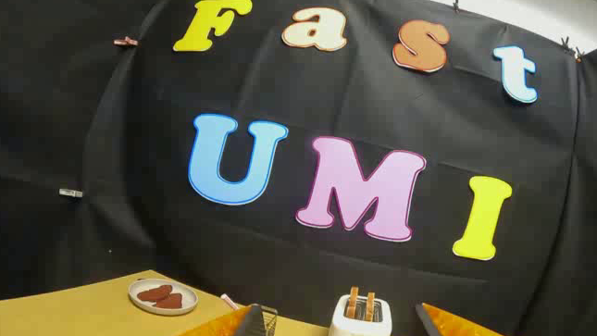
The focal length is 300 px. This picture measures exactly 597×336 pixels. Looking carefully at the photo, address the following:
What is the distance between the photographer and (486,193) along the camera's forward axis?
790 millimetres

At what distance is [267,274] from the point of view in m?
0.868

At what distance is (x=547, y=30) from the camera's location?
847 millimetres

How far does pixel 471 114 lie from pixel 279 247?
76.8 centimetres

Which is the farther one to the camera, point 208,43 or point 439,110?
point 208,43

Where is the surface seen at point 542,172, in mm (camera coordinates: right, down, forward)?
(793, 3, 760)

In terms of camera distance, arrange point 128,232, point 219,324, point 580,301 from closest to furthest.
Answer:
1. point 219,324
2. point 580,301
3. point 128,232

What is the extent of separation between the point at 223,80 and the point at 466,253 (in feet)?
3.368

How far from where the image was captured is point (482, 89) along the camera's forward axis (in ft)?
2.785

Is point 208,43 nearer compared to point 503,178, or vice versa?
point 503,178

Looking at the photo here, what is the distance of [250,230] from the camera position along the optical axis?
898 mm

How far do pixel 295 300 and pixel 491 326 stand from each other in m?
0.653

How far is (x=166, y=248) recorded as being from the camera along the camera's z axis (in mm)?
970

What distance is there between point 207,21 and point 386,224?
1132mm

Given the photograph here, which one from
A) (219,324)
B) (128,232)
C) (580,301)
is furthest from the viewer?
(128,232)

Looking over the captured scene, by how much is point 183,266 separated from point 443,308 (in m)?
0.866

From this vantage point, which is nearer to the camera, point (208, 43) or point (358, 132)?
point (358, 132)

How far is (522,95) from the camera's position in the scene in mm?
815

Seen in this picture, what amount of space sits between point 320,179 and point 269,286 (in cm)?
40.8

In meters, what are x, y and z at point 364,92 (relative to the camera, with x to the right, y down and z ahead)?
(0.200, -0.277, 0.915)

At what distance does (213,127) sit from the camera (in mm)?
982

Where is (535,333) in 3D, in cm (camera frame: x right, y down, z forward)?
(76.3, 62.8, 62.0)

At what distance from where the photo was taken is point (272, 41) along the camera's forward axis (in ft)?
3.328
